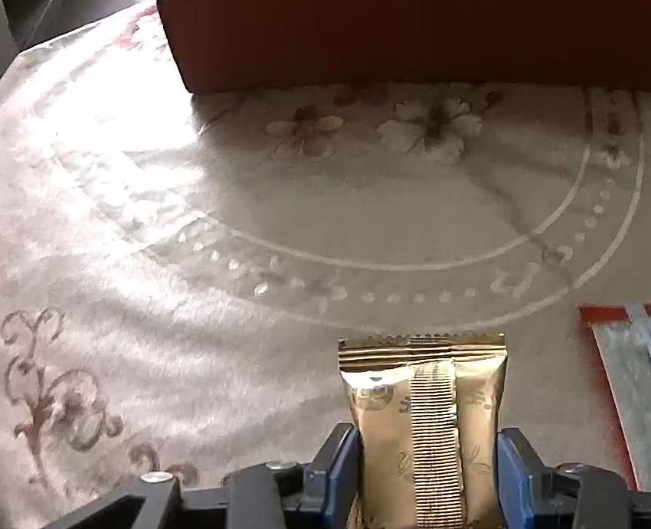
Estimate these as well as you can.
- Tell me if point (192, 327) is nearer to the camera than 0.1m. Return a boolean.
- false
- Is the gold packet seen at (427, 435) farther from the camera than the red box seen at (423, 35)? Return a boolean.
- false
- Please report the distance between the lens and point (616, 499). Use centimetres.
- about 7.9cm
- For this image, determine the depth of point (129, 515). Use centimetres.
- about 8.6cm
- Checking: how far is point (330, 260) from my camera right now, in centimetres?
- about 24.6cm
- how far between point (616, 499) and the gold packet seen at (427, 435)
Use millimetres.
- about 65mm
